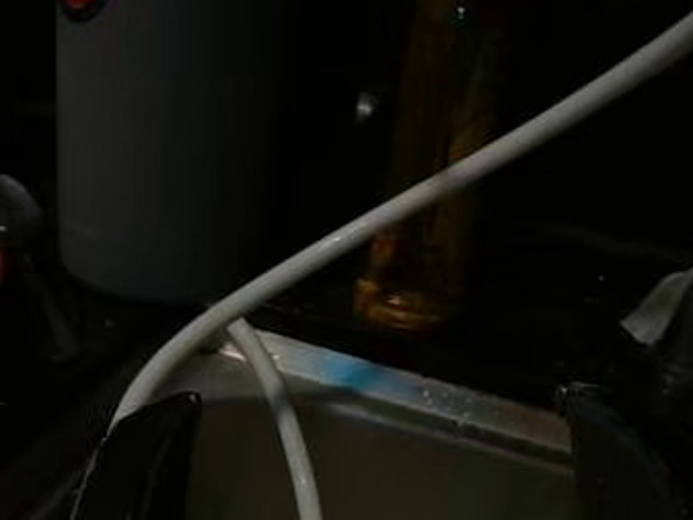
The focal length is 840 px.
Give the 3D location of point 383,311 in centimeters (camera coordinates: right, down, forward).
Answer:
(2.0, 2.8, 45.6)

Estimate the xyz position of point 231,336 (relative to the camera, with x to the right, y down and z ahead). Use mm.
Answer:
(-60, 39, 429)

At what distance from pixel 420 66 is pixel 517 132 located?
7.3 centimetres

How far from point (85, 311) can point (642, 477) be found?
1.160 feet

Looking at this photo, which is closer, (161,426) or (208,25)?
(161,426)

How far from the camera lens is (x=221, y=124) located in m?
0.393

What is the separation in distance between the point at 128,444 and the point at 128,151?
1.066 ft

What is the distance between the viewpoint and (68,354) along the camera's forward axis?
14.31 inches

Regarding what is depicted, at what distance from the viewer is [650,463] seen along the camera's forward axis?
0.086 metres

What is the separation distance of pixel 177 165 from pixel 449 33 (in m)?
0.141

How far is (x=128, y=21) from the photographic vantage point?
370 mm

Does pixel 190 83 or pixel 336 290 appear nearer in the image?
pixel 190 83

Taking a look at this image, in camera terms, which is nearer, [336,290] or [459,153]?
[459,153]

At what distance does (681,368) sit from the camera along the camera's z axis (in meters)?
0.433

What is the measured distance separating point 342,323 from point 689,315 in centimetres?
17.5

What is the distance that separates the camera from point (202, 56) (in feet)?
1.236

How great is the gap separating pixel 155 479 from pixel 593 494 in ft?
0.172

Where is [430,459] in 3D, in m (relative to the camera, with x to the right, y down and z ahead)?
(0.042, 0.099, 0.413)

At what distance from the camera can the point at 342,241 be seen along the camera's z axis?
37.3 centimetres

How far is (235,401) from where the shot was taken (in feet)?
1.351

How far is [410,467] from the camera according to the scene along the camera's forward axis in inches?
16.36

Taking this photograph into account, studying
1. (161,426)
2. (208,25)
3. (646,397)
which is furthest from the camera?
(646,397)

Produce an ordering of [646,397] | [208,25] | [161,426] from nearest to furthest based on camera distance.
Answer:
[161,426] → [208,25] → [646,397]
